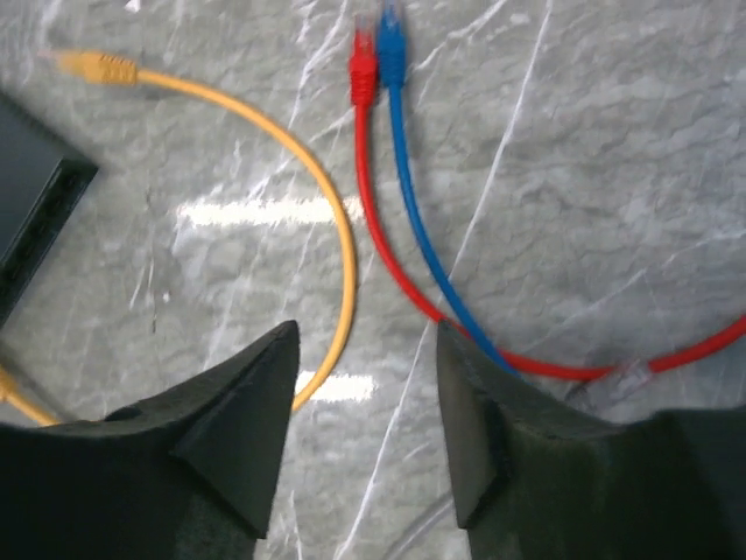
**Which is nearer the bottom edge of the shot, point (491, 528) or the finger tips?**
point (491, 528)

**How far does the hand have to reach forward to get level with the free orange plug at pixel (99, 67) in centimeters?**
13.6

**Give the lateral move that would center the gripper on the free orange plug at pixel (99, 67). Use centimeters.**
left: 13.2

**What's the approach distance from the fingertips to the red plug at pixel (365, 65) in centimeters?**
13.8

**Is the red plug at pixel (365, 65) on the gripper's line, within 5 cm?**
yes

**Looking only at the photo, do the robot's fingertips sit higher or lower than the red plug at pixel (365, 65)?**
lower

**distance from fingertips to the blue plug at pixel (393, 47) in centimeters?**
14.4

